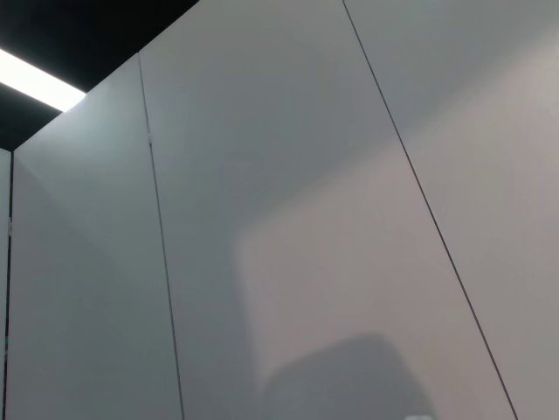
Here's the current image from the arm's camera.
Query: Can you tell how far the bright light strip located at (35,80) is from the camera?
Result: The distance between the camera and the bright light strip located at (35,80) comes out to 289.8 centimetres.
Query: depth of point (273,256)
Result: Looking through the camera, point (273,256) is about 68.6 centimetres away.
Query: Tell me how far into the scene point (333,381) sits, measured from the camera.
Result: Seen from the camera, point (333,381) lies at a depth of 59.0 centimetres.
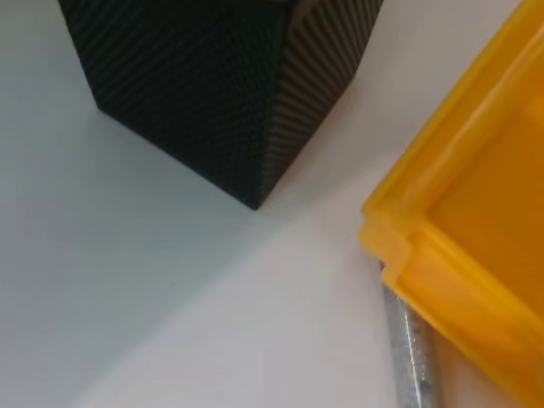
Query: Can you tell how far point (364,70) is from the camera?
Result: The distance between the camera and point (364,70) comes out to 24.2 centimetres.
Query: depth of the silver art knife located at (413,384)
Result: Looking through the camera, the silver art knife located at (413,384) is about 19.8 centimetres away.
Query: Tell me how far into the scene point (341,154) sits, measured from the camera.
Result: Seen from the camera, point (341,154) lies at a depth of 22.9 centimetres.
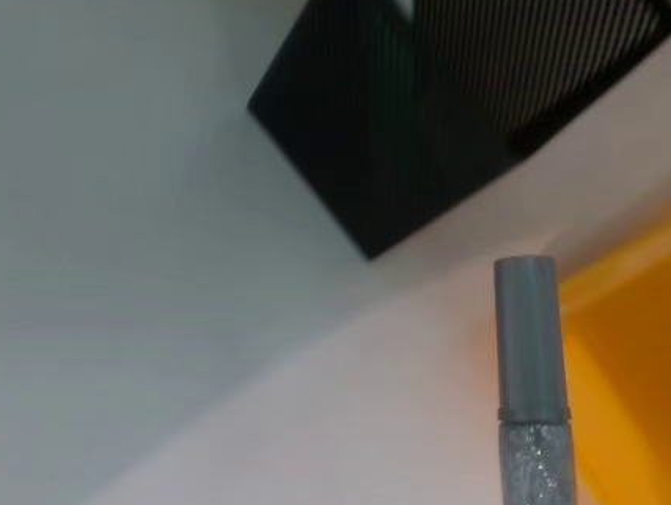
Query: Can you tell how far the pen holder located at (467,60) is from the camera?
Result: The distance between the camera and the pen holder located at (467,60) comes out to 33.7 centimetres.
Query: depth of point (173,291)
Result: Looking through the camera, point (173,291) is about 31.2 centimetres away.
Query: Tell me how far into the scene point (47,378) sits, measured from the camera.
Result: Seen from the camera, point (47,378) lies at a depth of 29.4 centimetres.
